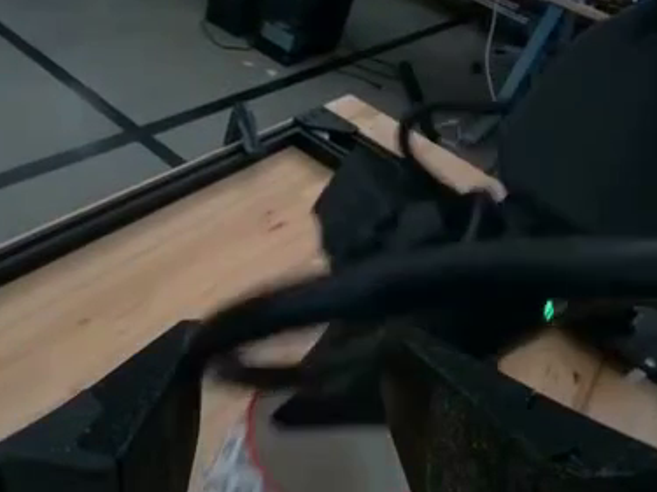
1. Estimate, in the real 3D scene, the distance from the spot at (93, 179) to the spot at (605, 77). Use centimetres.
They're about 176.5 cm apart.
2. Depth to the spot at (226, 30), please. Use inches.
The camera is 116.3 in from the spot at (226, 30).
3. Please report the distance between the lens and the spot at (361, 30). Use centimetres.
The depth is 343.2 cm.
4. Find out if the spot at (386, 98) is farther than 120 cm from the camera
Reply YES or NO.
YES
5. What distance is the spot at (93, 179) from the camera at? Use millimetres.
The camera is 1719 mm from the spot at (93, 179).
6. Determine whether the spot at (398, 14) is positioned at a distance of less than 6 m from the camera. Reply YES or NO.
YES
